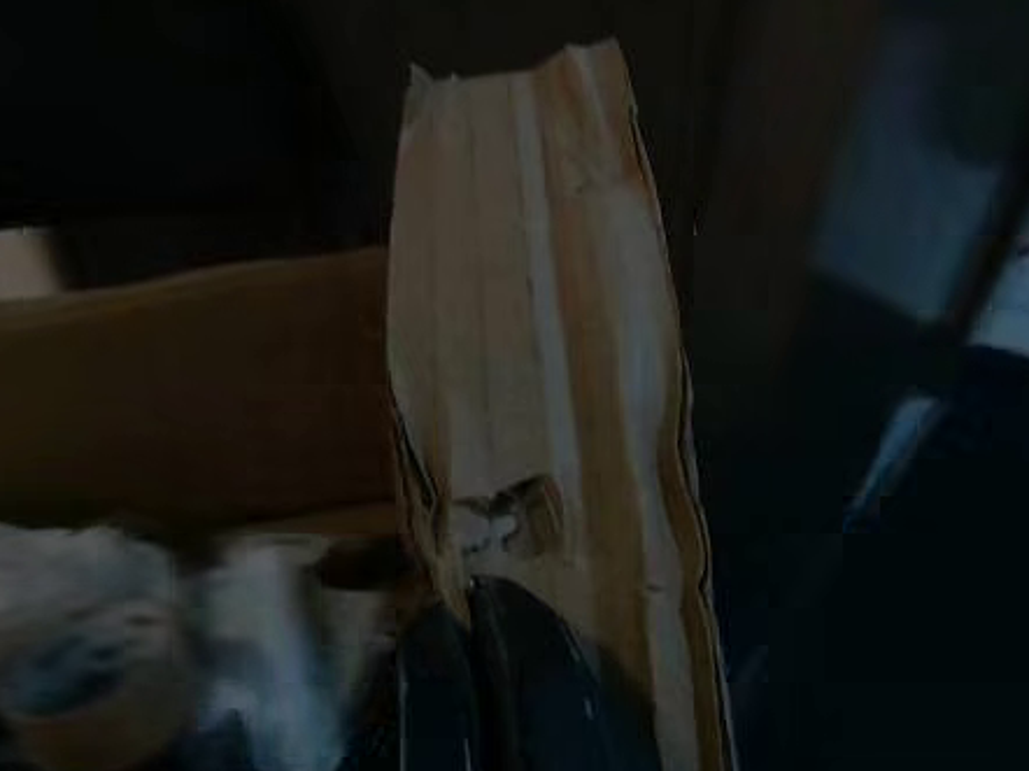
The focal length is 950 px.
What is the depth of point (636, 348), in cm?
13.2
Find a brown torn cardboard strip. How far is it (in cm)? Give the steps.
Pixel: (531, 327)
Endpoints: (408, 524), (696, 482)
Size in the image = √((696 − 408)² + (524 − 482)²) = 291 px
Actual size ≈ 3.9 cm
Distance from the camera = focal length × actual size / size in the image = 950 × 3.9 / 291 = 12.7 cm
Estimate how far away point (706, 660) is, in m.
0.115
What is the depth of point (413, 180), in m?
0.154
